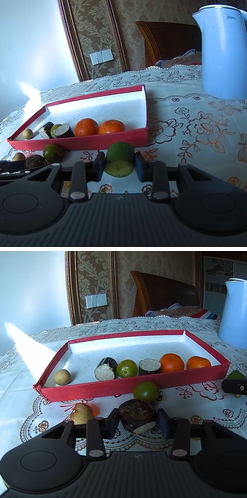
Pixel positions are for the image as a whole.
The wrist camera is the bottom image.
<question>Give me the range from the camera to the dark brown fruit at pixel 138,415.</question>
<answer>about 139 mm</answer>
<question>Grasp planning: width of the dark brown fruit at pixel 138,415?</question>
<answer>about 36 mm</answer>
